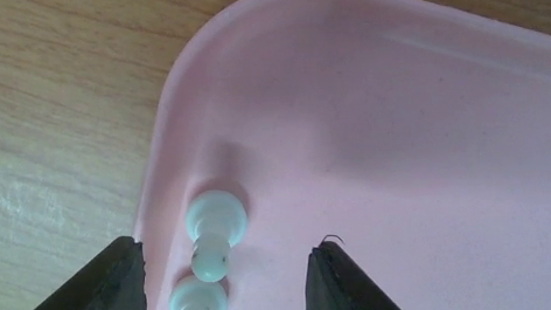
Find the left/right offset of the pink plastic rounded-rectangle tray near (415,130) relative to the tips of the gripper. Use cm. right: 4.4 cm
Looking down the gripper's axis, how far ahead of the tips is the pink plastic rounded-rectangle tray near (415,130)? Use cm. approximately 2.6 cm
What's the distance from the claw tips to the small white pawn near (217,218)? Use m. approximately 0.017 m
